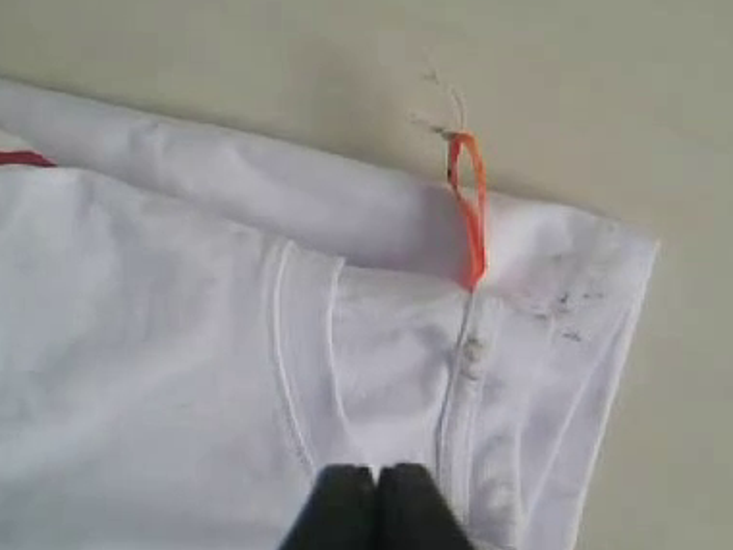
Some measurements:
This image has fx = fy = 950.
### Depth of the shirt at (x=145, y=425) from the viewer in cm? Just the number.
34.6

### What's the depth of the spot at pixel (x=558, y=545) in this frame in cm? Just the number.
32.4

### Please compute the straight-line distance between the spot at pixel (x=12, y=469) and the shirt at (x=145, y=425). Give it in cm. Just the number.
5.1

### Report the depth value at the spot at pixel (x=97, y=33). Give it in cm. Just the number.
38.4

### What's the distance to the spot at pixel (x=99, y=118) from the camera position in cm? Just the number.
37.3

